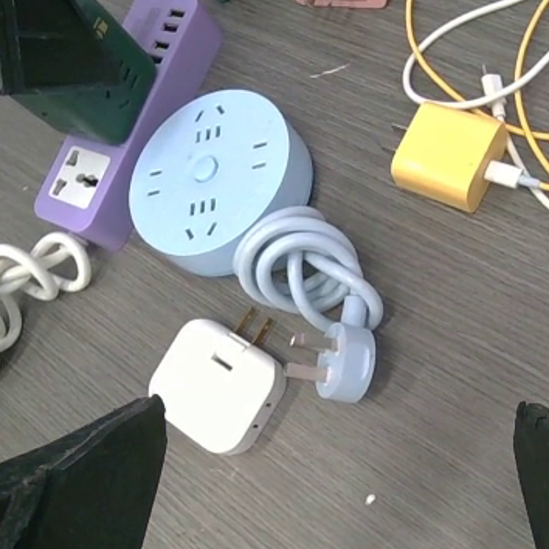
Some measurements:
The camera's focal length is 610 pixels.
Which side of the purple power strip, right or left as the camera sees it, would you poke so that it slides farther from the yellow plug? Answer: Right
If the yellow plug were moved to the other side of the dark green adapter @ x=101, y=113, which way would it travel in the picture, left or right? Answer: Left
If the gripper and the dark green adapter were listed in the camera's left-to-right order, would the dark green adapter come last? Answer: No
